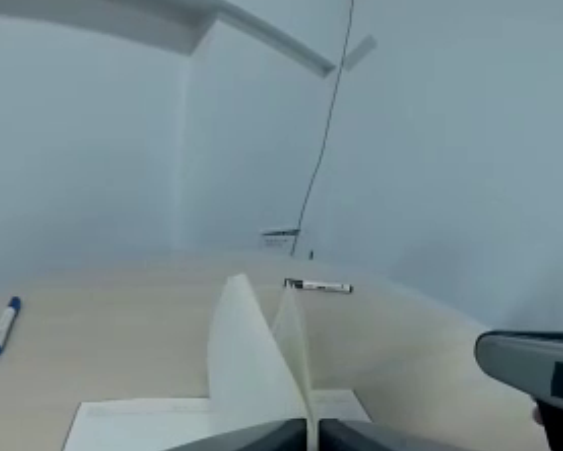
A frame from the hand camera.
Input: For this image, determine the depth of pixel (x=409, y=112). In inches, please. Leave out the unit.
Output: 53.4
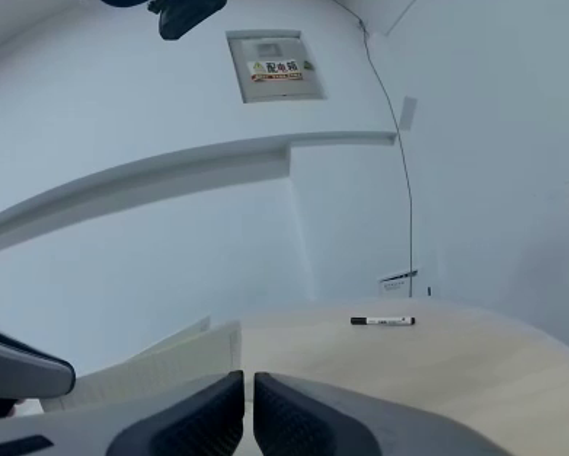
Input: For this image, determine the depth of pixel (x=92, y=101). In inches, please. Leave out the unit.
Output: 32.4
